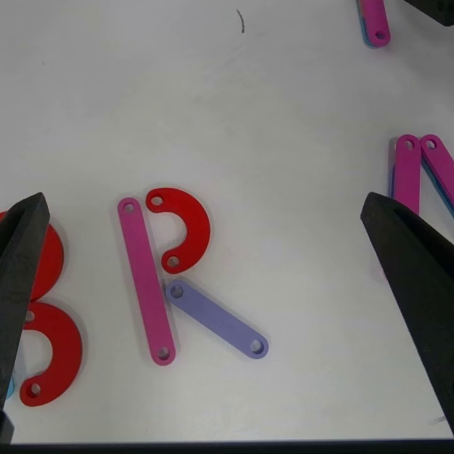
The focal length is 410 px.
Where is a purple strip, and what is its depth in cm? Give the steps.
Pixel: (216, 318)
Endpoints: (166, 283), (266, 352)
Span in the image = √((266 - 166)² + (352 - 283)²) = 121 px
Physical span ≈ 8.9 cm
Depth = focal length · physical span / span in the image = 410 · 8.9 / 121 = 30.2 cm
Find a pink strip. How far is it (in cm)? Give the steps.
Pixel: (145, 281)
Endpoints: (127, 198), (166, 364)
Span in the image = √((166 - 127)² + (364 - 198)²) = 171 px
Physical span ≈ 13.0 cm
Depth = focal length · physical span / span in the image = 410 · 13.0 / 171 = 31.2 cm
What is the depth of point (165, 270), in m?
0.31
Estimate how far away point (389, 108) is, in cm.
36.5
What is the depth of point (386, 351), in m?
0.31
